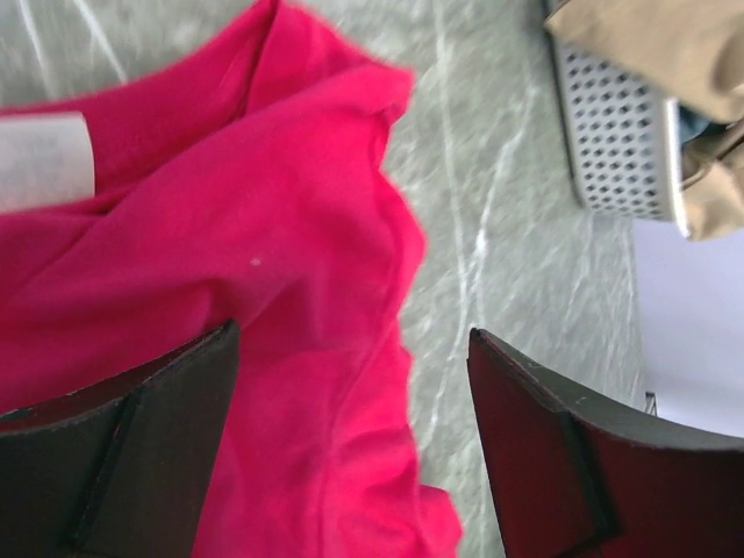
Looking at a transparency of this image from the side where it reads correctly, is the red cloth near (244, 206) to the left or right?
left
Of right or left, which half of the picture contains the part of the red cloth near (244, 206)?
left
